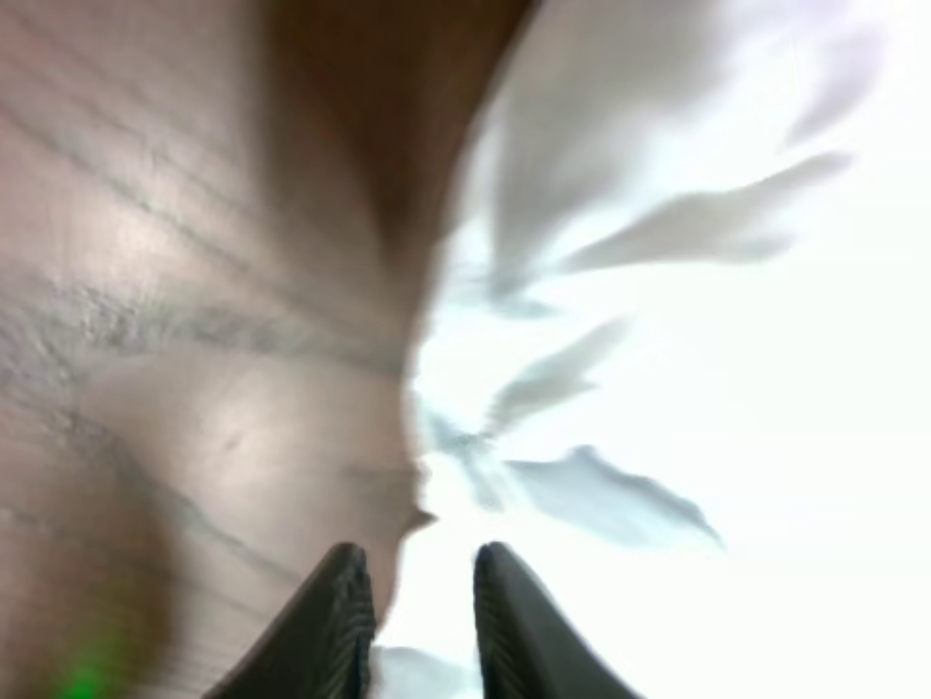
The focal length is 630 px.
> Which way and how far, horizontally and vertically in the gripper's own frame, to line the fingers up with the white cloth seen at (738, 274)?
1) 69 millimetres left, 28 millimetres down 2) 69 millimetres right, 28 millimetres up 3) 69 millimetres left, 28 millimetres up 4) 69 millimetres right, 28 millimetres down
2) 69 millimetres right, 28 millimetres up
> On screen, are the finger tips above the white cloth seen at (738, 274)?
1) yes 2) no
2) no
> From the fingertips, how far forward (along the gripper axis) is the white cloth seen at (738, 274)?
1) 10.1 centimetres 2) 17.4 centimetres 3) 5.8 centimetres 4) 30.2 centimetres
3) 5.8 centimetres
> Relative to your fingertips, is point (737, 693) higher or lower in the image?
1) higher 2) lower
2) lower
